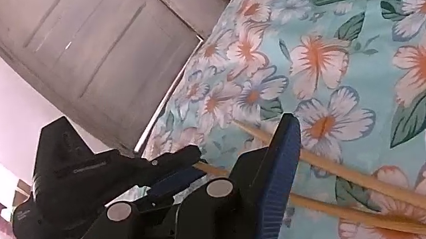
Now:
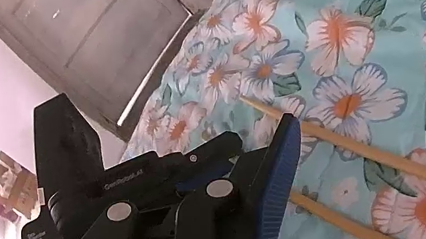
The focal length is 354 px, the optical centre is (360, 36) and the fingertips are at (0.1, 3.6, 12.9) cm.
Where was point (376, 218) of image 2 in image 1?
[343, 230]
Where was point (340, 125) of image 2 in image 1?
[316, 145]
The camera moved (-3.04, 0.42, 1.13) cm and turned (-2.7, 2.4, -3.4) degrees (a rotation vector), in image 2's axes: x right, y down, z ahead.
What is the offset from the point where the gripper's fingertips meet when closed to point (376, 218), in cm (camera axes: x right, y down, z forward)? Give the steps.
In image 1: (343, 230)
Lens distortion: too large to triangulate
Depth by eye ~ 16.5 cm
Right of the camera ~ 0.8 cm
Down from the camera ~ 9.4 cm
Offset = (right, down, depth) - fingertips = (0.8, 9.4, 16.5) - (0.1, 3.6, 12.9) = (0.7, 5.8, 3.6) cm
Is that point where the fingertips would close? no
